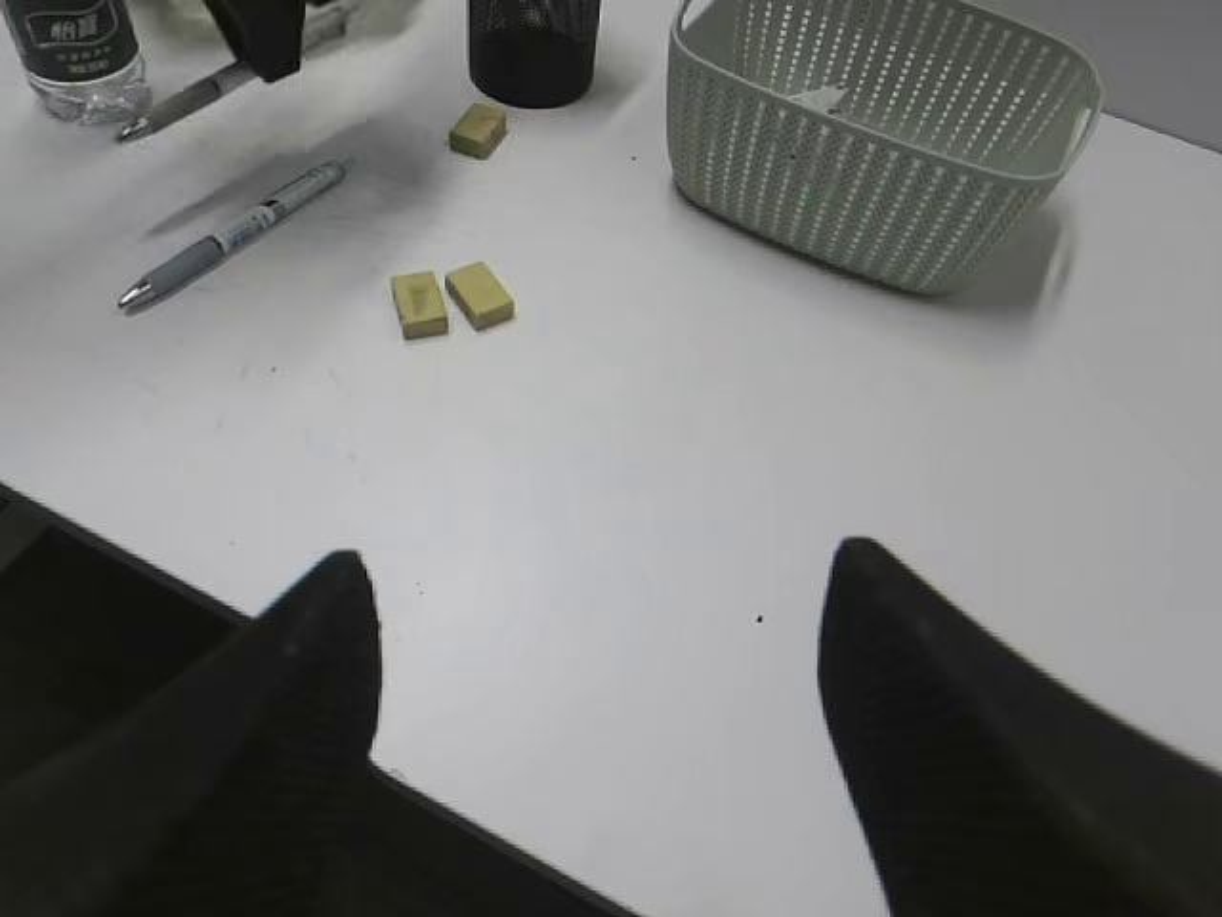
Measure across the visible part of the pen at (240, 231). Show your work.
True size ≈ 14.0 cm
Opposite edges: (121, 308), (346, 164)
Apparent size = √((346 − 121)² + (308 − 164)²) = 267 px
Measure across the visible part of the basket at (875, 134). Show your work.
True size ≈ 19.1 cm
Opposite edges: (670, 48), (1049, 190)
Apparent size = √((1049 − 670)² + (190 − 48)²) = 405 px
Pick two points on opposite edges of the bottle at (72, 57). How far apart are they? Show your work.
True size ≈ 5.6 cm
Opposite edges: (27, 71), (135, 39)
Apparent size = √((135 − 27)² + (71 − 39)²) = 113 px
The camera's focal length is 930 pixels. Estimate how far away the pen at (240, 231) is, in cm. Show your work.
Distance from the camera = focal length × true size ÷ apparent size = 930 × 14.0 ÷ 267 = 48.8 cm
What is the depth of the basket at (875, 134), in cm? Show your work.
Distance from the camera = focal length × true size ÷ apparent size = 930 × 19.1 ÷ 405 = 43.9 cm
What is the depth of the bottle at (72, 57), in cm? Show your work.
Distance from the camera = focal length × true size ÷ apparent size = 930 × 5.6 ÷ 113 = 46.1 cm
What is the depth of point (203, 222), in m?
0.480
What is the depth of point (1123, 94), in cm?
62.9
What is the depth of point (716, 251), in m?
0.508
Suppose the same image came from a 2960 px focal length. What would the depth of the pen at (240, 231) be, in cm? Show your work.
Distance from the camera = focal length × true size ÷ apparent size = 2960 × 14.0 ÷ 267 = 155.2 cm
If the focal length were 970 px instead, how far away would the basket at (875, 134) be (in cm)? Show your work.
Distance from the camera = focal length × true size ÷ apparent size = 970 × 19.1 ÷ 405 = 45.7 cm
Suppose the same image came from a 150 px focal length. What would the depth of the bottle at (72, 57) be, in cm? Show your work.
Distance from the camera = focal length × true size ÷ apparent size = 150 × 5.6 ÷ 113 = 7.4 cm
